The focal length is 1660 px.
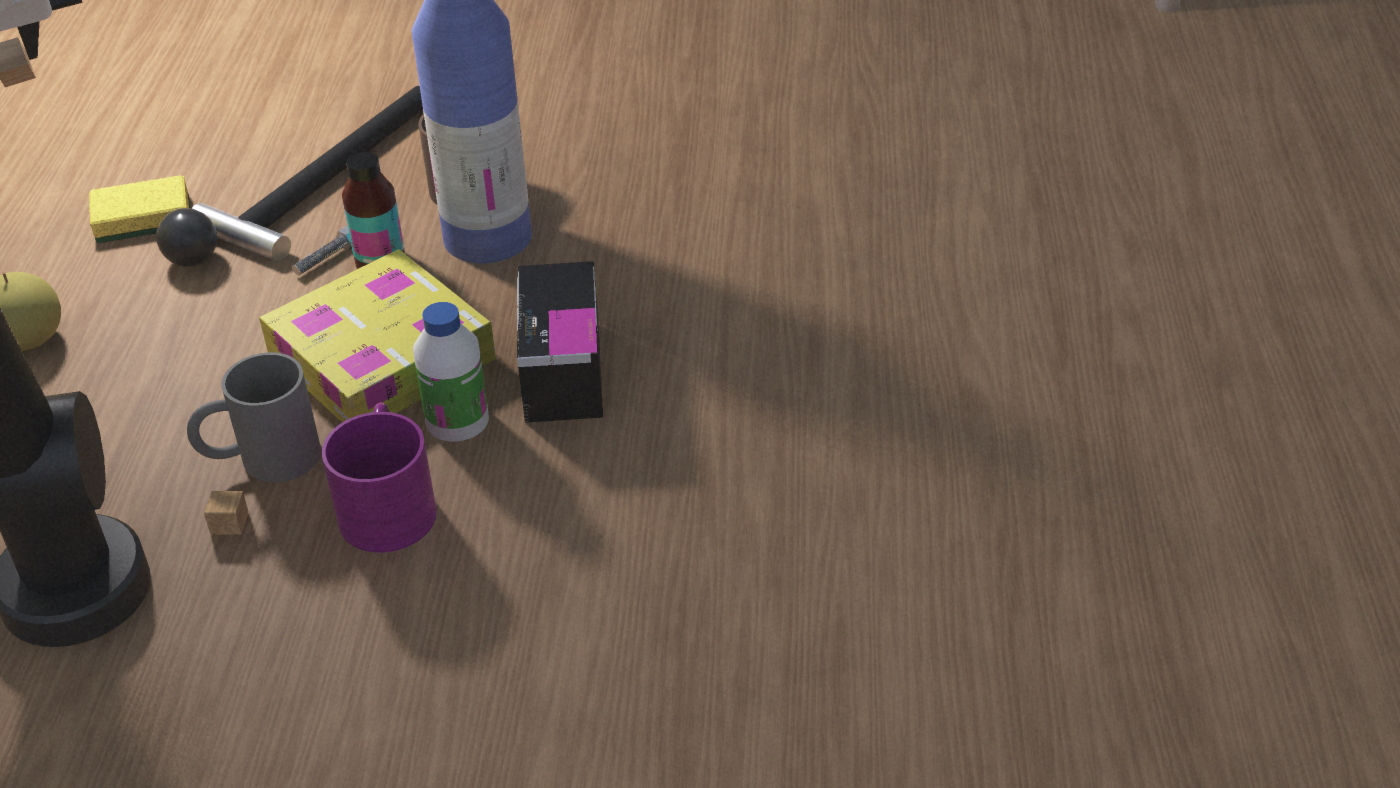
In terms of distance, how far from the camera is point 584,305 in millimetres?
1450

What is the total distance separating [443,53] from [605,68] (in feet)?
1.451

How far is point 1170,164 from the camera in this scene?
5.657ft

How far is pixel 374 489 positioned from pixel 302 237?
45.7 centimetres

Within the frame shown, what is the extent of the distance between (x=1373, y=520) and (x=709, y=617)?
54.5 centimetres

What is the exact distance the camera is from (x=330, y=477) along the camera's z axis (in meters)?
1.302

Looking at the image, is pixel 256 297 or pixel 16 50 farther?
pixel 256 297

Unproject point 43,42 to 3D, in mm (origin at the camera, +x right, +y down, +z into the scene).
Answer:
(-772, -413, 1955)

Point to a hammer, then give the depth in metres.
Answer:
(306, 183), 1.692 metres

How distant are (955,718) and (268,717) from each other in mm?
501

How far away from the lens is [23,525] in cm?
121.2

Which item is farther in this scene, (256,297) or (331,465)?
(256,297)

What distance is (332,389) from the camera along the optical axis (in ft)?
4.694

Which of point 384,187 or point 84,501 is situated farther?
point 384,187

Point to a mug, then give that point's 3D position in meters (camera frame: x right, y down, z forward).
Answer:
[385,500], at (-0.246, 0.083, 1.301)

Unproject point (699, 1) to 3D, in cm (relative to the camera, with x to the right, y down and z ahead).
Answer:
(-0.1, -47.1, 199.9)

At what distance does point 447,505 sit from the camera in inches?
54.18

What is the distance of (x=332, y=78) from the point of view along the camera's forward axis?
188.3 centimetres

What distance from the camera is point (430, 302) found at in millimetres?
1505
